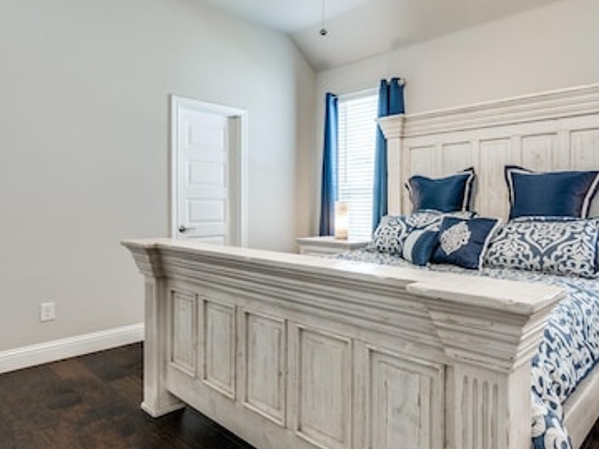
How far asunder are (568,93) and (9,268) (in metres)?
4.00

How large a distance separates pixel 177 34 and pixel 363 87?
178cm

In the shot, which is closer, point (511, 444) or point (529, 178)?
point (511, 444)

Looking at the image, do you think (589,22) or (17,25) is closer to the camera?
(589,22)

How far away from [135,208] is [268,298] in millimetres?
2446

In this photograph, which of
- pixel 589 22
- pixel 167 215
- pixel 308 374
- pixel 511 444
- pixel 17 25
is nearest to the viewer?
pixel 511 444

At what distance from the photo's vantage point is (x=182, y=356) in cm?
236

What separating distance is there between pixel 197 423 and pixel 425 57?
11.1 ft

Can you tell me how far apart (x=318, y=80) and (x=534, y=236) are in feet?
10.9

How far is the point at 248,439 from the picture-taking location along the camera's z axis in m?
1.90

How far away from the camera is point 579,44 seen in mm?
2676

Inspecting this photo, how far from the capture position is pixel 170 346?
245cm

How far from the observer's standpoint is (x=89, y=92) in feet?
11.8

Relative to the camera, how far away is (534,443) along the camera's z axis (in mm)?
1034

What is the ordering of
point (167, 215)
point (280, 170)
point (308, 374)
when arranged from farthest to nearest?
point (280, 170) > point (167, 215) > point (308, 374)

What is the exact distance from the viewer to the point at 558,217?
2464 millimetres

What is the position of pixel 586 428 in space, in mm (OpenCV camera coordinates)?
(1160, 826, 1544)

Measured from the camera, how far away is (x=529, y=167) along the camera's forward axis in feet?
9.33

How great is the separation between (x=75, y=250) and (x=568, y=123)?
12.2 ft

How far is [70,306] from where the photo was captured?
3.57 meters

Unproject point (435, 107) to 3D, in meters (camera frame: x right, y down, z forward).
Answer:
(1.26, -1.08, 3.68)

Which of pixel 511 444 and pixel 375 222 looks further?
pixel 375 222

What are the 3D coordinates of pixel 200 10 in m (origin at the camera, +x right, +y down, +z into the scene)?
(-0.85, -1.96, 4.07)
